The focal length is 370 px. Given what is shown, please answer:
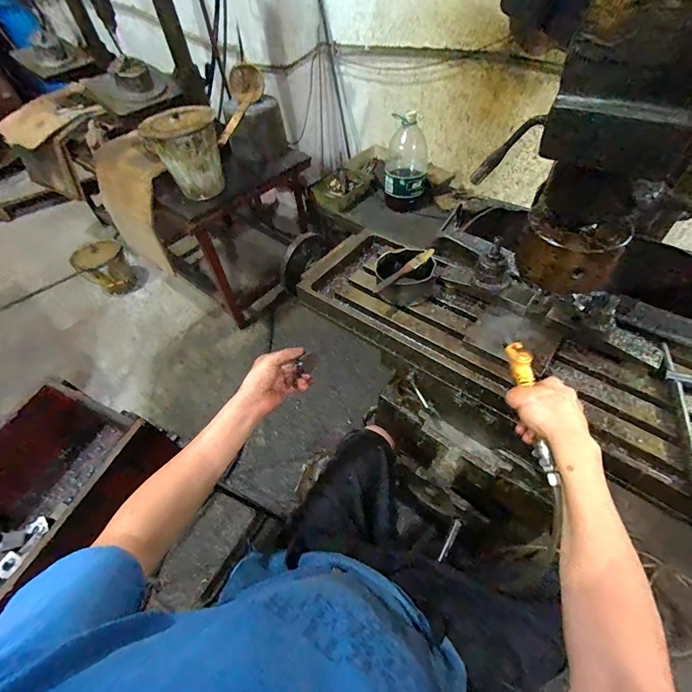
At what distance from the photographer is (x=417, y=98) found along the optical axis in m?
1.712

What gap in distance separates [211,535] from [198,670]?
1.199 metres

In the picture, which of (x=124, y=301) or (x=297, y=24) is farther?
(x=124, y=301)

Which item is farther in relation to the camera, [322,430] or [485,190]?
[485,190]

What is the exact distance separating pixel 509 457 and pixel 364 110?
1935mm

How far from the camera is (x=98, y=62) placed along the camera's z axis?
6.478ft

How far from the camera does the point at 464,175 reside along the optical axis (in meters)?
1.766

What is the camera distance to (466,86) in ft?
5.102

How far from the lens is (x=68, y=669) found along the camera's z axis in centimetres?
21.8

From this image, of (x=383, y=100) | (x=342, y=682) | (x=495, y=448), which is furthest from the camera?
(x=383, y=100)

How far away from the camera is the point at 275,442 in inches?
58.64

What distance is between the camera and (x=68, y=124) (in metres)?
1.852

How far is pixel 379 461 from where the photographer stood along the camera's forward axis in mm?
724

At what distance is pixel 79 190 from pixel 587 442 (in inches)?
108.87

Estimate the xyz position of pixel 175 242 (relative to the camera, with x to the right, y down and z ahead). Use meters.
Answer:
(-0.991, -0.602, 2.129)

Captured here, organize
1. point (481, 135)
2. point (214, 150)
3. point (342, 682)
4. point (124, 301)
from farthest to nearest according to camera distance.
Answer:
point (124, 301)
point (481, 135)
point (214, 150)
point (342, 682)

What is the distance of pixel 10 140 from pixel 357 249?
6.836 feet

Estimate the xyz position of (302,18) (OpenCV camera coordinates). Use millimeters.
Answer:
(-204, -1544, 1726)

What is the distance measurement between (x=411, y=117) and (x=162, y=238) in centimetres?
146.7

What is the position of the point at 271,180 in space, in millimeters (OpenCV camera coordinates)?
(-336, -743, 1647)

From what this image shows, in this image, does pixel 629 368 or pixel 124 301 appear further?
pixel 124 301

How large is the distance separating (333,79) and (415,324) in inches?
72.13

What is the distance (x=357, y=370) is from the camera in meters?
1.574
